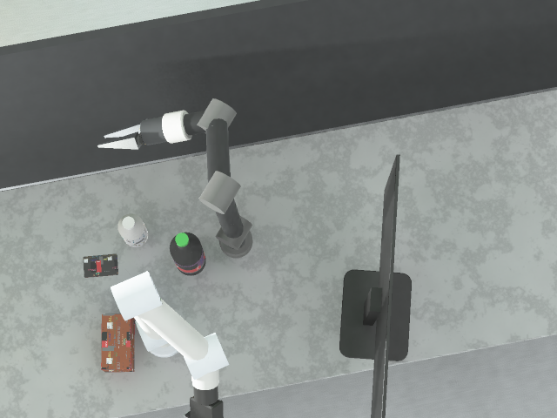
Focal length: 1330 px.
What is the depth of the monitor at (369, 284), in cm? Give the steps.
Real span ≈ 16.7 cm
Opposite edges: (344, 283), (411, 287)
Span in the image = √((411 - 344)² + (287 - 283)²) = 67 px
Distance from the camera = focal length · real span / span in the image = 1330 · 16.7 / 67 = 331.5 cm
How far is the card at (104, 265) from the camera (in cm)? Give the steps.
Real span ≈ 8.3 cm
Opposite edges: (84, 267), (117, 264)
Span in the image = √((117 - 84)² + (267 - 264)²) = 33 px
Distance from the camera = focal length · real span / span in the image = 1330 · 8.3 / 33 = 334.5 cm
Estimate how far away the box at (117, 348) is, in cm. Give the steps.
Real span ≈ 13.6 cm
Opposite edges: (117, 314), (117, 371)
Span in the image = 371 - 314 = 57 px
Distance from the camera = focal length · real span / span in the image = 1330 · 13.6 / 57 = 317.3 cm
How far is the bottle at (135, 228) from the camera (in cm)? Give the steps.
Real span ≈ 5.9 cm
Opposite edges: (122, 236), (143, 224)
Span in the image = √((143 - 122)² + (236 - 224)²) = 24 px
Distance from the camera = focal length · real span / span in the image = 1330 · 5.9 / 24 = 327.0 cm
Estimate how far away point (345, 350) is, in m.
3.280
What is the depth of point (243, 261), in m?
3.336
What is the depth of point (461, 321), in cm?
330.3
